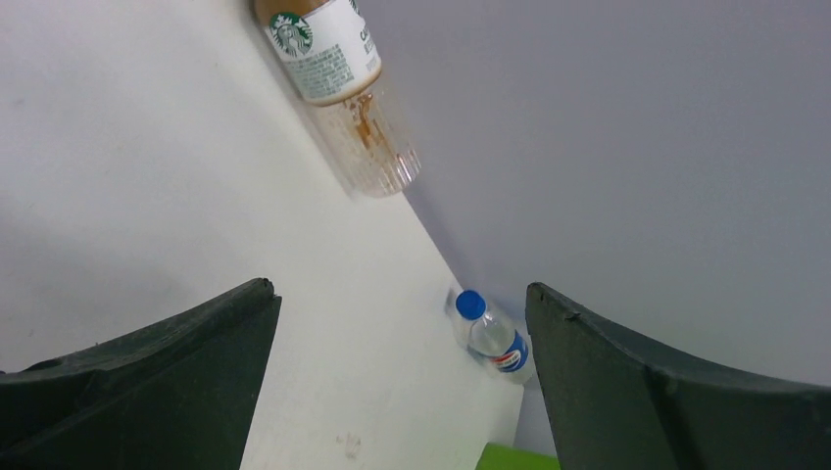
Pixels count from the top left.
[request] Would the lens need a longer focus distance for the blue-capped bottle at (493, 338) than for the coffee bottle at (333, 59)?
[reply] Yes.
[request] Shove the coffee bottle at (333, 59) away from the blue-capped bottle at (493, 338): does it go right or left in this picture?
[reply] Left.
[request] If the camera photo were rotated 180 degrees, which side of the blue-capped bottle at (493, 338) would the coffee bottle at (333, 59) appear on: left or right?
[reply] Right.
[request] Would the blue-capped bottle at (493, 338) need a longer hook than the coffee bottle at (333, 59) to pull it in to the camera?
[reply] Yes.
[request] Sweeping upward from the bottom border of the picture, would the coffee bottle at (333, 59) be reached after the blue-capped bottle at (493, 338)?
[reply] Yes.
